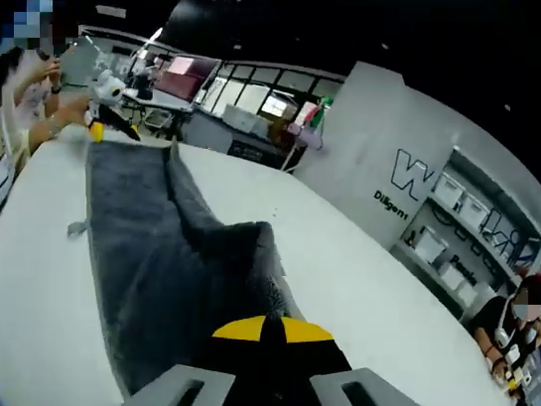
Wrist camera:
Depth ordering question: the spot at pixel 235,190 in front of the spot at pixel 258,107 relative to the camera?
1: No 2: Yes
2
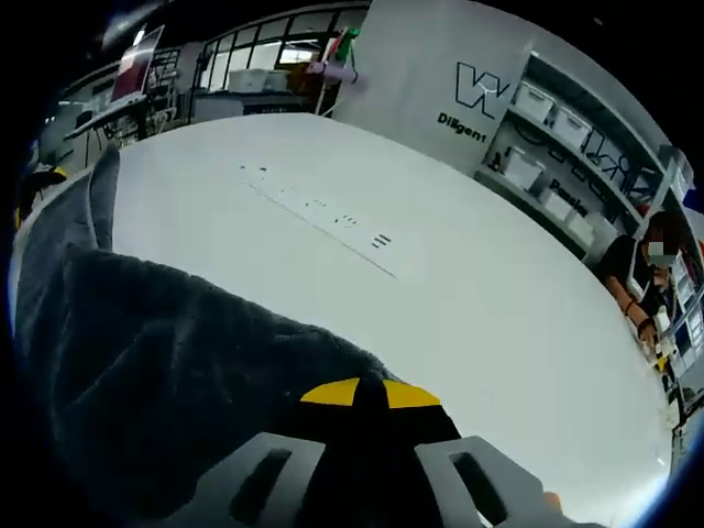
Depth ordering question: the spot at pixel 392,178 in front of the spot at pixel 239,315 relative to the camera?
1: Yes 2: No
2
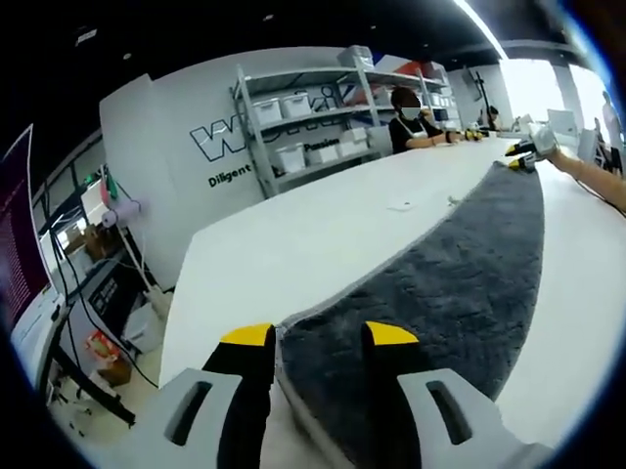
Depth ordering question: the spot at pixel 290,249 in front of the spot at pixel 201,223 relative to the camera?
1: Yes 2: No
1
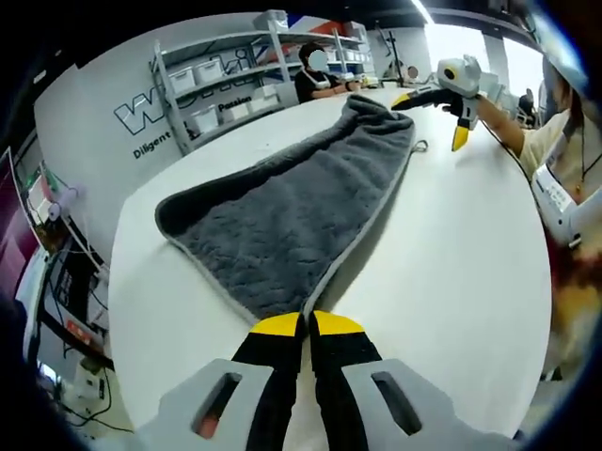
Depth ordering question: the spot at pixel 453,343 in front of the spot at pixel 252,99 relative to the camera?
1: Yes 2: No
1
